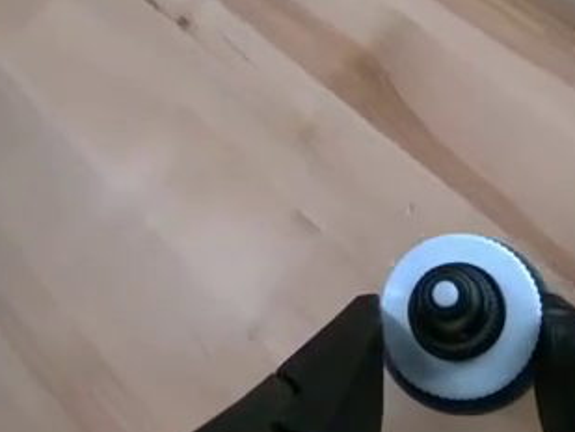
Q: Judging by depth only, is point (267, 339) nearer to the viewer than point (209, 38)? True or false?
A: true
Q: Can you tell how far point (134, 194) is from the camera? Use a full sentence.
A: The range from the camera to point (134, 194) is 26.1 centimetres.
Q: Which is nearer to us in this shot, point (326, 263) or point (136, 62)? Use a full sentence.
A: For point (326, 263) versus point (136, 62), closer to the camera is point (326, 263).
Q: how far past point (551, 274) is point (170, 94), depth-wise
Use a full sentence.
A: The distance from the camera to point (170, 94) minus the distance to point (551, 274) comes out to 7.4 centimetres.
Q: Using depth, how far is point (209, 38) from point (267, 339)? Use a full sentence.
A: Between point (209, 38) and point (267, 339), the distance is 13.3 centimetres.
